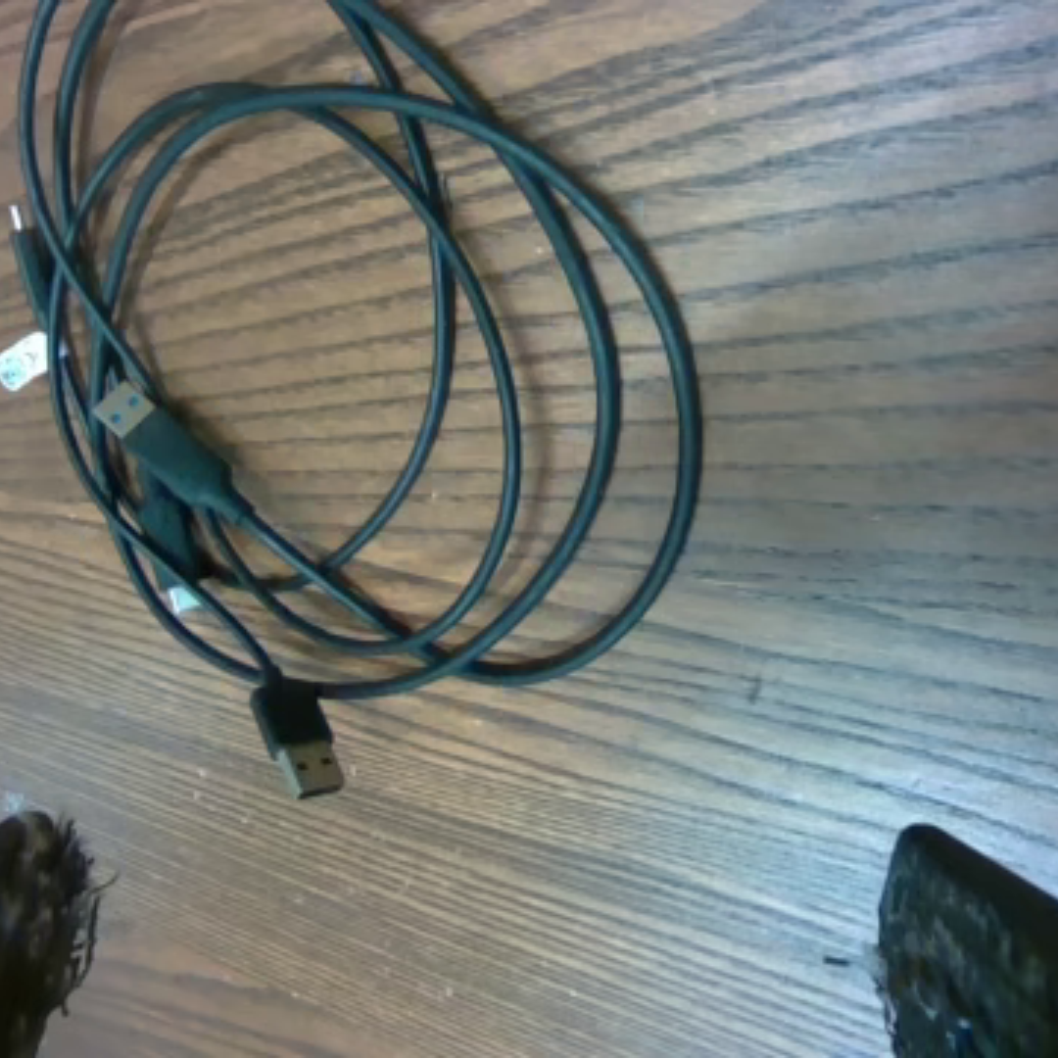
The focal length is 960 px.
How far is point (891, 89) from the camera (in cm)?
14.5
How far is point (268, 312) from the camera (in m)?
0.223
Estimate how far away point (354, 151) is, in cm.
19.8
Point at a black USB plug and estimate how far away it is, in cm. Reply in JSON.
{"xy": [298, 733], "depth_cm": 23.7}
